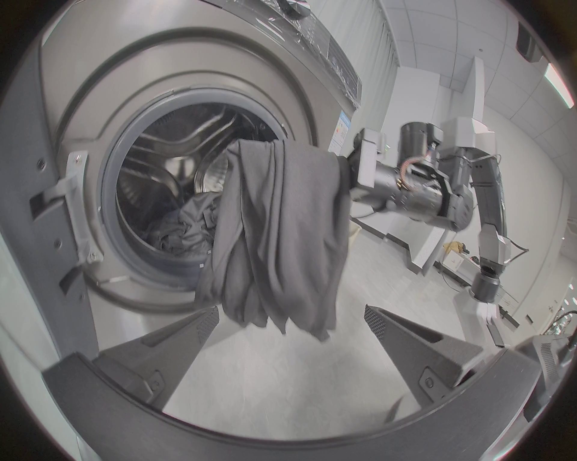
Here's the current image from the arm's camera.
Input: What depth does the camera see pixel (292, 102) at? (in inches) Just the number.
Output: 8.5
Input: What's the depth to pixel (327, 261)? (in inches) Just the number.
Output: 6.0
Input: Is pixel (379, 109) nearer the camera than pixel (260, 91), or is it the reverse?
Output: pixel (260, 91)
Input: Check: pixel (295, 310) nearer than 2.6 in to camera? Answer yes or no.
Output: No.
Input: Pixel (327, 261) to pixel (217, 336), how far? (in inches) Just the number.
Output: 19.8
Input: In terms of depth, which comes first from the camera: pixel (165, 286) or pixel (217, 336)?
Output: pixel (165, 286)
